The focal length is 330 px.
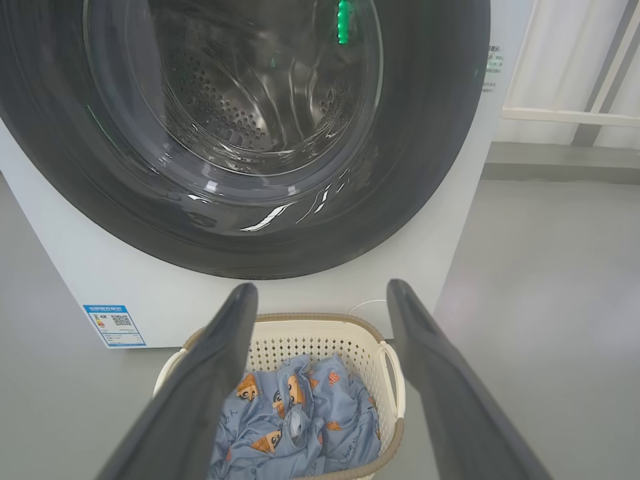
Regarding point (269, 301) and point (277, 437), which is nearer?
point (277, 437)

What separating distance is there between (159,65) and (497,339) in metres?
0.703

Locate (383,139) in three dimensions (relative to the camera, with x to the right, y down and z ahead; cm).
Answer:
(6.8, -10.8, 35.4)

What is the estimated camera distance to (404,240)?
0.467m

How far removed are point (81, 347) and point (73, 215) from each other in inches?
12.90

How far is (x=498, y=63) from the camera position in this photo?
32.7cm

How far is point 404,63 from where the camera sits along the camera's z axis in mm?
306

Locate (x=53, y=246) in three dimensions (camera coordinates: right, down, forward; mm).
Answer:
(-357, 9, 444)

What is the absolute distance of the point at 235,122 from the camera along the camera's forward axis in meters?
0.417

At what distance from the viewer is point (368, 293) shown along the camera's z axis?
1.741 feet

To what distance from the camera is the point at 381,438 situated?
43.4 cm

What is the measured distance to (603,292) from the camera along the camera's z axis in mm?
730

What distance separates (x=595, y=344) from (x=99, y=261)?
34.33 inches

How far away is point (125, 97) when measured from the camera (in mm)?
358

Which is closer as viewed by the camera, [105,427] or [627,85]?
[105,427]

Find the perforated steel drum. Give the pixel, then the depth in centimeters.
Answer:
[225,101], 40.3 centimeters

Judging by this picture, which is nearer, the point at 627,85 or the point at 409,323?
the point at 409,323

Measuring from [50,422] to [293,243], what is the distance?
477 mm
